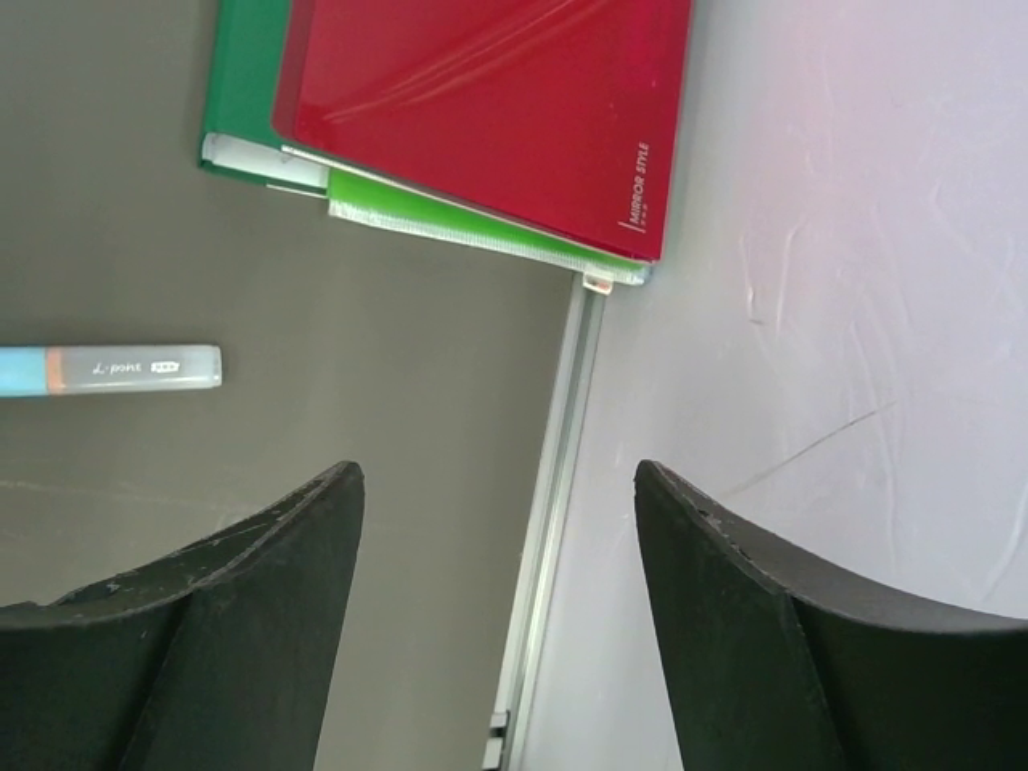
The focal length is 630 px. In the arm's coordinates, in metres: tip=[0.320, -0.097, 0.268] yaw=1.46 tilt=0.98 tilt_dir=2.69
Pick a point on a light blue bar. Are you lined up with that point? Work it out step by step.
Light blue bar: pixel (23, 365)
Spot straight below the gripper: (309, 434)
Offset right in the image ≈ -0.137 m
Offset up in the image ≈ 0.035 m
Image right, in the arm's axes = (cos(yaw), sin(yaw)) = (cos(1.46), sin(1.46)) = (0.111, 0.994)
Image up, in the arm's axes = (-sin(yaw), cos(yaw)) = (-0.994, 0.111)
Move = offset right × image right + offset up × image up = -0.137 × (0.111, 0.994) + 0.035 × (-0.994, 0.111) = (-0.050, -0.132) m
Target = tip + move = (0.320, -0.097) + (-0.050, -0.132) = (0.270, -0.229) m
Distance to move = √((-0.050)² + (-0.132)²) = 0.141 m
Lined up (within 0.02 m)? 0.141 ≥ 0.02, so no
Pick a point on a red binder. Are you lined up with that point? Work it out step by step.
Red binder: pixel (526, 111)
Spot straight below the gripper: (309, 434)
Offset right in the image ≈ 0.105 m
Offset up in the image ≈ 0.188 m
Image right, in the arm's axes = (cos(yaw), sin(yaw)) = (cos(1.46), sin(1.46)) = (0.111, 0.994)
Image up, in the arm's axes = (-sin(yaw), cos(yaw)) = (-0.994, 0.111)
Move = offset right × image right + offset up × image up = 0.105 × (0.111, 0.994) + 0.188 × (-0.994, 0.111) = (-0.175, 0.125) m
Target = tip + move = (0.320, -0.097) + (-0.175, 0.125) = (0.145, 0.028) m
Distance to move = √((-0.175)² + 0.125²) = 0.215 m
Lined up (within 0.02 m)? 0.215 ≥ 0.02, so no
